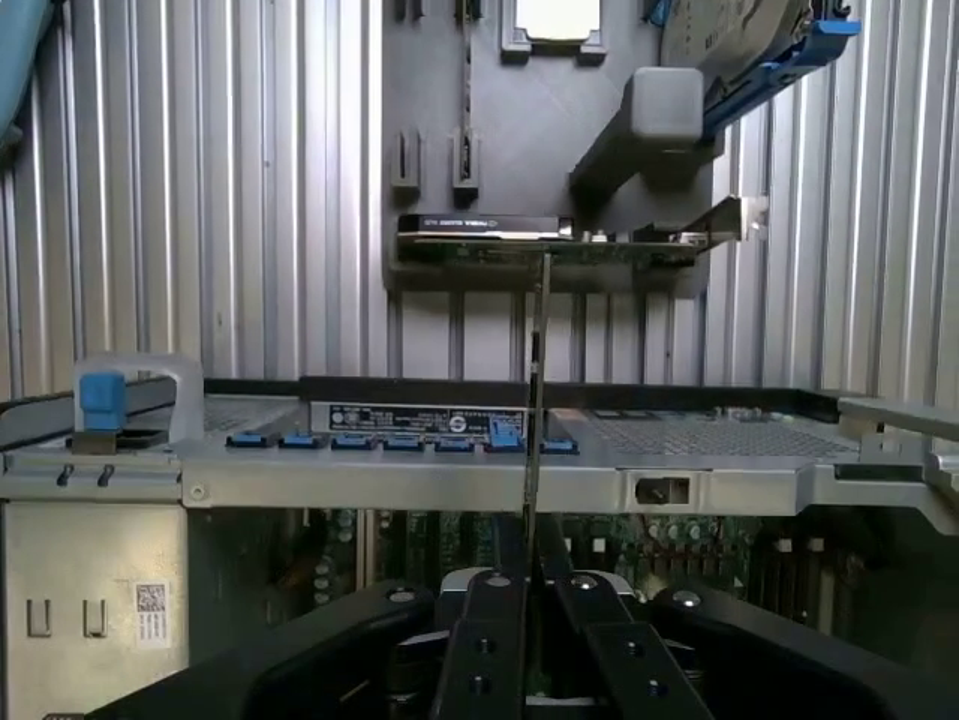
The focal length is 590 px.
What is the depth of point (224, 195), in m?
0.365
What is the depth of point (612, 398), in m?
0.367
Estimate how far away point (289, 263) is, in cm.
37.1
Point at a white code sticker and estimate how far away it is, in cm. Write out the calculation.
Position in the image: (152, 599)
Edge pixels: (152, 582), (152, 648)
Span in the image = 648 - 582 = 66 px
Physical span ≈ 2.5 cm
Distance from the camera = focal length * physical span / span in the image = 590 * 2.5 / 66 = 22.3 cm
